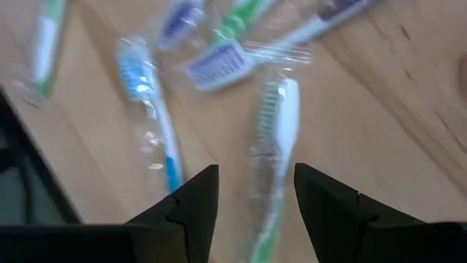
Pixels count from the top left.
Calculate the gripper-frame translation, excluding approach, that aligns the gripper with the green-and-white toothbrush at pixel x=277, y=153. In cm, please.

Right: 0.9 cm, up: 0.4 cm

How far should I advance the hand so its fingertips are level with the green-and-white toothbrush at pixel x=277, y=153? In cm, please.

1.1 cm

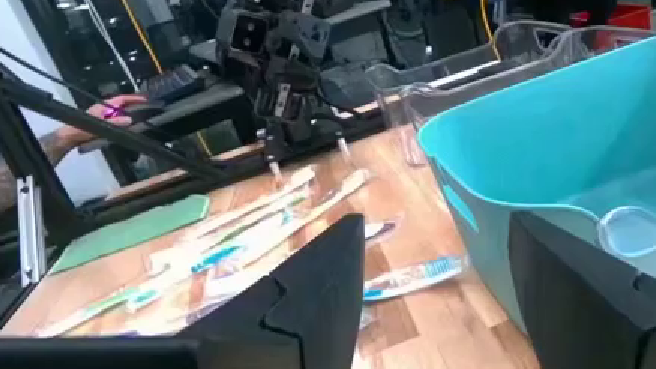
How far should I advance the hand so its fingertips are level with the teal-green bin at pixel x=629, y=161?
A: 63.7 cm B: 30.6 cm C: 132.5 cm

B

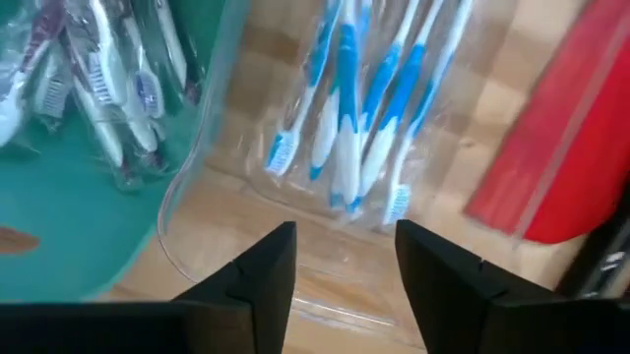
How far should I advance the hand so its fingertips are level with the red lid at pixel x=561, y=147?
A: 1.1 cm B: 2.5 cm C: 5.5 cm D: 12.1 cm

D

